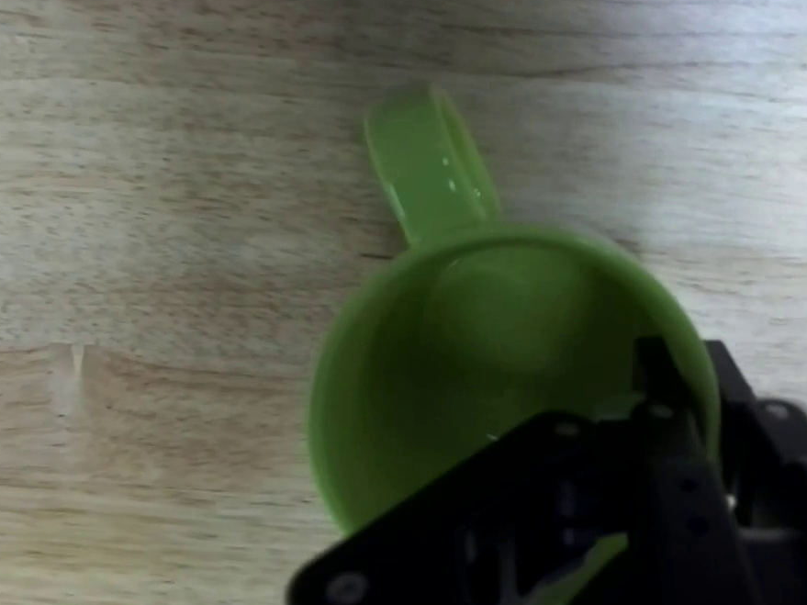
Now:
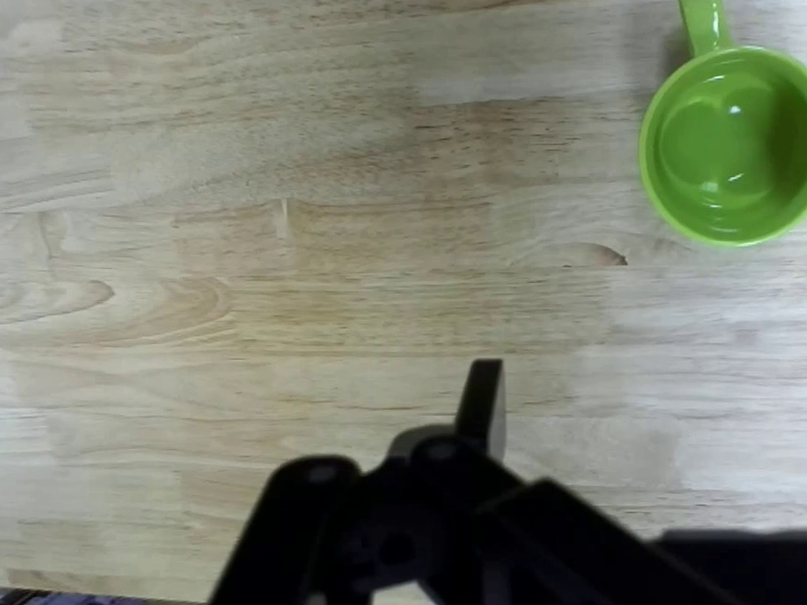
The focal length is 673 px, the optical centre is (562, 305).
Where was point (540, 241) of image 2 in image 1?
hidden
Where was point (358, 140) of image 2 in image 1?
[246, 260]
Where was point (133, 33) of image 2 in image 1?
out of view
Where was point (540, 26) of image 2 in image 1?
[613, 121]
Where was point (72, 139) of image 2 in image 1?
out of view
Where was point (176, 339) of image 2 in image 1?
out of view
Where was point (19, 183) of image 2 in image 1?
out of view
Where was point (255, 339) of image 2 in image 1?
out of view
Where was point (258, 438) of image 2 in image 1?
out of view
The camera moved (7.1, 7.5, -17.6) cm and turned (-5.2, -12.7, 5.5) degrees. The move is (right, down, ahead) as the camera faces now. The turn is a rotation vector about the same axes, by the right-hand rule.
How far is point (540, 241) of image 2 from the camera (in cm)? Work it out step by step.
Match in image 1: hidden, so can't triangulate
Depth ~ 42.0 cm
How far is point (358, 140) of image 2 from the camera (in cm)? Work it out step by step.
Match in image 1: (246, 260)
Lens distortion: small
With the camera's turn undone = (246, 260) rotated by (5.2, 12.7, -5.5) degrees = (406, 225)
Parallax in y = 225 - 140 = 85 px
Pixels from centre = 225 - 305 = -80 px
Depth = (focal length * move down - pixels from centre * move ahead) / parallax = (673 * 7.5 - (-80) * (-17.6)) / 85 = (5047.5 - 1408) / 85 = 3639.5 / 85 = 42.8 cm
